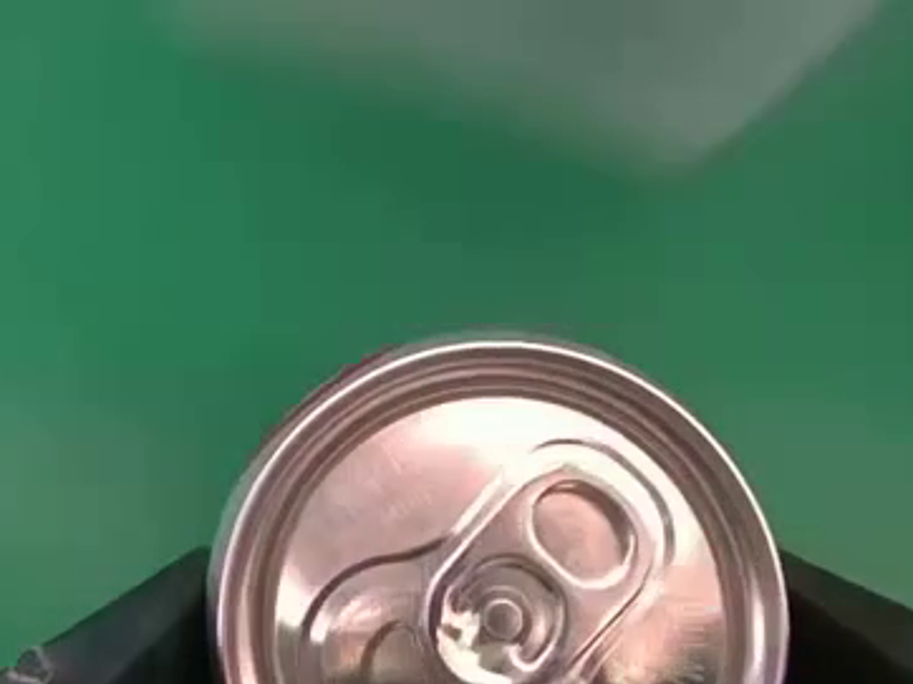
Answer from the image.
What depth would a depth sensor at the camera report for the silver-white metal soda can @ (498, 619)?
approximately 7.5 cm
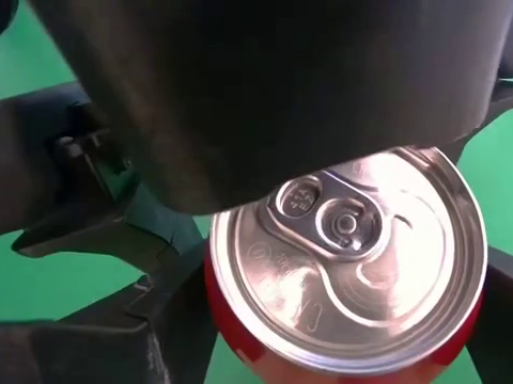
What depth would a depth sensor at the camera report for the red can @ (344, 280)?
approximately 7.8 cm
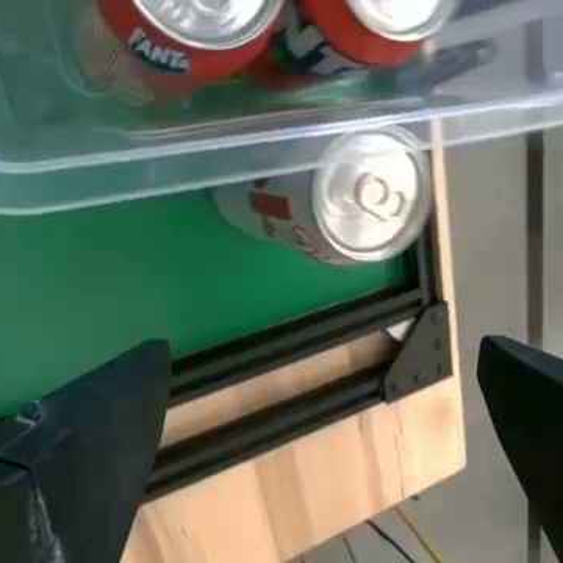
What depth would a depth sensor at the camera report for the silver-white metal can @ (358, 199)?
approximately 19.3 cm
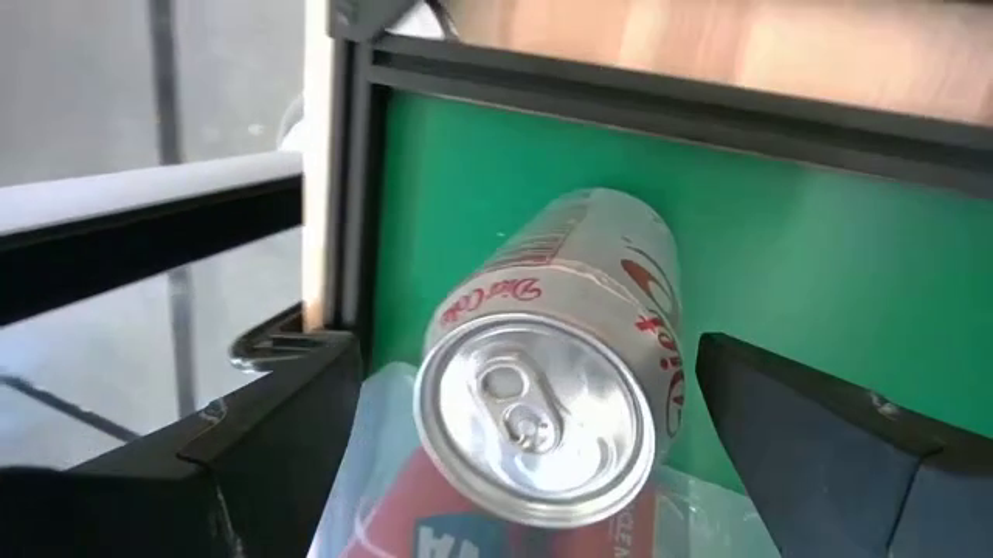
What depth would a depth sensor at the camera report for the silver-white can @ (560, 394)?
approximately 10.6 cm
